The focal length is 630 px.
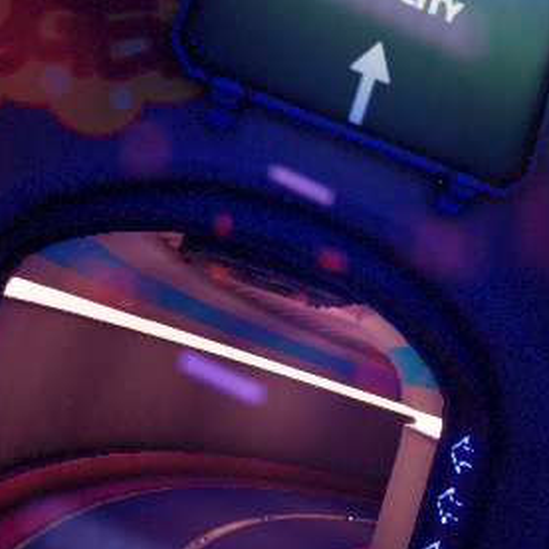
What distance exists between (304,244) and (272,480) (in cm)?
3591

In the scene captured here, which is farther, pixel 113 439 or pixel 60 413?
pixel 113 439

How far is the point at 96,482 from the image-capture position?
103ft

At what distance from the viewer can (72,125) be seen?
12.0 m

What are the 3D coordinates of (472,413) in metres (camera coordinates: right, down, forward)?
(5.35, 3.73, 17.25)

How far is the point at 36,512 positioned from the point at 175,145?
60.8 feet

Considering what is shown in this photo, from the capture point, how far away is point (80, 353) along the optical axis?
2785 cm

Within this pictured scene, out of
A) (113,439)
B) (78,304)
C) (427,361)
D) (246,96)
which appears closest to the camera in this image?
(246,96)

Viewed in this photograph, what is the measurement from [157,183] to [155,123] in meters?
2.48

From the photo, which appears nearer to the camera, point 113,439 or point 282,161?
point 282,161

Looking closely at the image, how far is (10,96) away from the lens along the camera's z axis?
38.8ft

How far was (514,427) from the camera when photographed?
1525 centimetres

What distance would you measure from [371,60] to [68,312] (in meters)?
17.8

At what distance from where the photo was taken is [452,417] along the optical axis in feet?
59.1

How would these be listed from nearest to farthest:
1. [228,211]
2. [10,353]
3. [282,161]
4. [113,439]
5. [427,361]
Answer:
[282,161], [228,211], [427,361], [10,353], [113,439]

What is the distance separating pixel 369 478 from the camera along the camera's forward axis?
5481 cm

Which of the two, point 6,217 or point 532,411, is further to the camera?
point 532,411

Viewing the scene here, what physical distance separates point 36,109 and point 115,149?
1.63 meters

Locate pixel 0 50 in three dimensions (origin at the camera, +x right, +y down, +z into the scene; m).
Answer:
(-5.17, -4.24, 11.86)

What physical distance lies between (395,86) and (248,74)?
2.96m

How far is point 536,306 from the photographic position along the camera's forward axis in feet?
44.6

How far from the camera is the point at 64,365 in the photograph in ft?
87.7

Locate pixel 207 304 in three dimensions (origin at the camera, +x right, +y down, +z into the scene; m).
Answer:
(-3.82, 1.64, 35.82)
